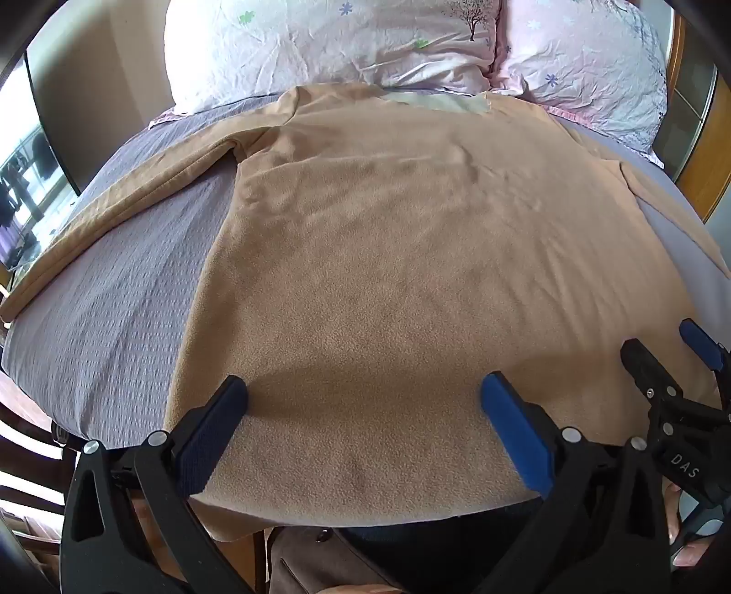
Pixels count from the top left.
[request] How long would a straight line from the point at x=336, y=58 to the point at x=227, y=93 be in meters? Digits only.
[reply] 0.167
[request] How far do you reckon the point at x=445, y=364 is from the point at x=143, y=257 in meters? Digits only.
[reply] 0.202
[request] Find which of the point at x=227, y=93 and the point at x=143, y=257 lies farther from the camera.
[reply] point at x=227, y=93
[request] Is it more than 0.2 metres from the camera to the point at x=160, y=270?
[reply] no
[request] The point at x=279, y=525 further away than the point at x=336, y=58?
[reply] no
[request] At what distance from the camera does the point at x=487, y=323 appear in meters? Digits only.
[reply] 0.124
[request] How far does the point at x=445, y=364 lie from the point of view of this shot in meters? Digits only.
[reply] 0.114
